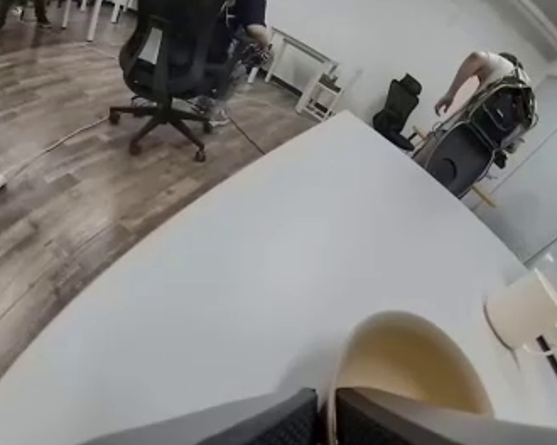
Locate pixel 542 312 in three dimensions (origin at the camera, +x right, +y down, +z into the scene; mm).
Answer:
(321, 100, 198)

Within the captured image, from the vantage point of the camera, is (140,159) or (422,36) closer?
(140,159)

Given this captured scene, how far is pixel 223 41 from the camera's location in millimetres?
1249

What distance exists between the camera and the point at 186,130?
1.43m

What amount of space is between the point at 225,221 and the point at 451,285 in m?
0.28

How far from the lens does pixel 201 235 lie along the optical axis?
0.16 m

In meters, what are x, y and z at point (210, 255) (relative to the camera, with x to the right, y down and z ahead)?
(-0.042, 0.020, 0.156)

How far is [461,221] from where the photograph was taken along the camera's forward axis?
0.50m

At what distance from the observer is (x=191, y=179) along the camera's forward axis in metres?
1.37

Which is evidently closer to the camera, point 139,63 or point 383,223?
point 383,223

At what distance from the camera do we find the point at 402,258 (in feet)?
0.83

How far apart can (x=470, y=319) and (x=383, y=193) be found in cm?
21.6

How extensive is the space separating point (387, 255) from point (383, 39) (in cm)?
350.3

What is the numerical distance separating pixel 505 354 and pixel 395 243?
0.694ft

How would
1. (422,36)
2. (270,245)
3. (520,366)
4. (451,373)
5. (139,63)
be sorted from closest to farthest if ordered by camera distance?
(451,373), (270,245), (520,366), (139,63), (422,36)

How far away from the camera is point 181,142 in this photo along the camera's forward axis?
61.82 inches

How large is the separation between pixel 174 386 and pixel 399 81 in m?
3.43

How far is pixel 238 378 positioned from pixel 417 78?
3.62m

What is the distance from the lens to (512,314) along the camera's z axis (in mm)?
229

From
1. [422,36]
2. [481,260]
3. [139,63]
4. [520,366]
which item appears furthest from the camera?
[422,36]

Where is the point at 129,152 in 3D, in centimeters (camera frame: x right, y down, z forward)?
(-80.6, -39.1, 131.5)

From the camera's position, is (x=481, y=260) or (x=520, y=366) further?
(x=481, y=260)

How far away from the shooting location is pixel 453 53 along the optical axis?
241.1 cm
